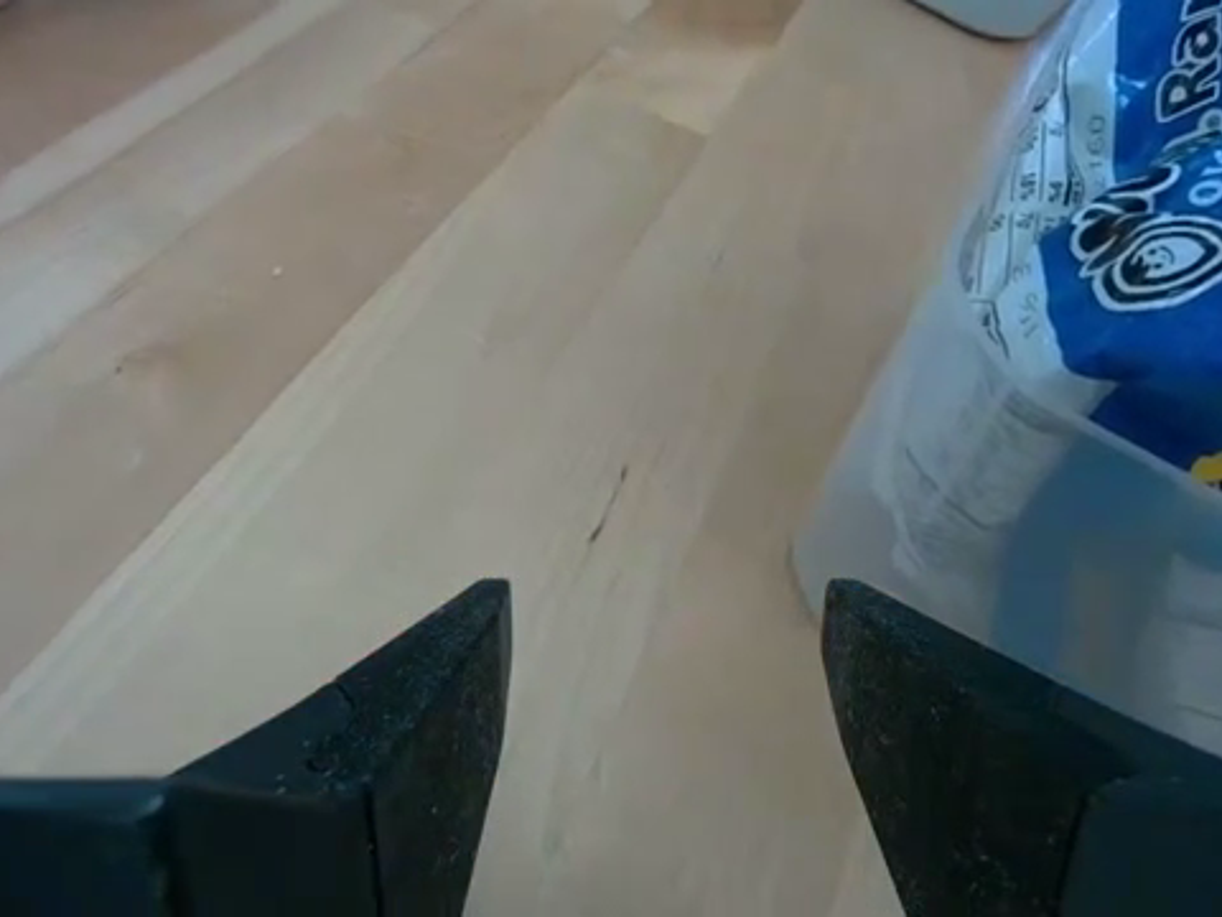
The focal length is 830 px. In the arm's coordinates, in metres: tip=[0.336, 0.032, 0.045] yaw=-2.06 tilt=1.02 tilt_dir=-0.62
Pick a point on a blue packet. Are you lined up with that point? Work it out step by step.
Blue packet: pixel (1195, 72)
Spot straight below the gripper: (582, 745)
Gap right in the picture ≈ 0.072 m
Gap up in the picture ≈ 0.073 m
Picture right, in the arm's axes = (cos(yaw), sin(yaw)) = (cos(-2.06), sin(-2.06)) = (-0.470, -0.883)
Picture up, in the arm's axes = (-sin(yaw), cos(yaw)) = (0.883, -0.470)
Move = gap right · picture right + gap up · picture up = 0.072 · (-0.470, -0.883) + 0.073 · (0.883, -0.470) = (0.031, -0.098) m
Goal = tip + move = (0.336, 0.032) + (0.031, -0.098) = (0.367, -0.066) m
Length of the move = √(0.031² + (-0.098)²) = 0.103 m
Lined up (within 0.02 m)? 0.103 ≥ 0.02, so no
